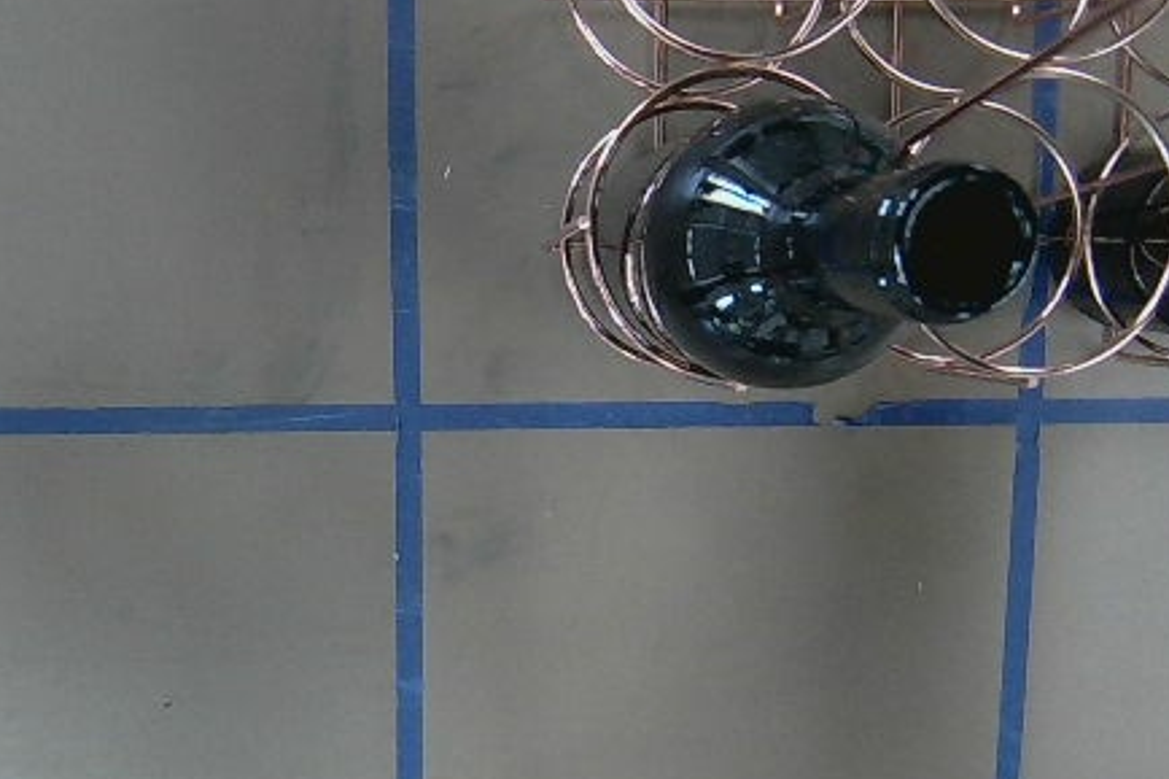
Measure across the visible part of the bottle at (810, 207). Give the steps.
Actual span ≈ 6.7 cm
Edge pixels: (764, 103), (875, 354)
Span in the image = √((875 - 764)² + (354 - 103)²) = 274 px
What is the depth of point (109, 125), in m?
0.45
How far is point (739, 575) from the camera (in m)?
0.48
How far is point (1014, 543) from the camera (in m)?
0.48
